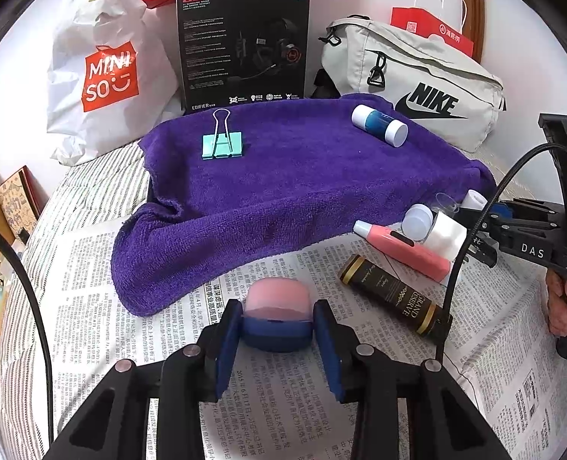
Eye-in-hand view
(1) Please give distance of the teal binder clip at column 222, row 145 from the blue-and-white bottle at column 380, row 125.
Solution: 197mm
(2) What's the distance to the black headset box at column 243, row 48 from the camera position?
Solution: 287mm
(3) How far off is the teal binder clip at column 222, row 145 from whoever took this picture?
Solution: 225mm
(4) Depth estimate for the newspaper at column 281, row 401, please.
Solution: 87mm
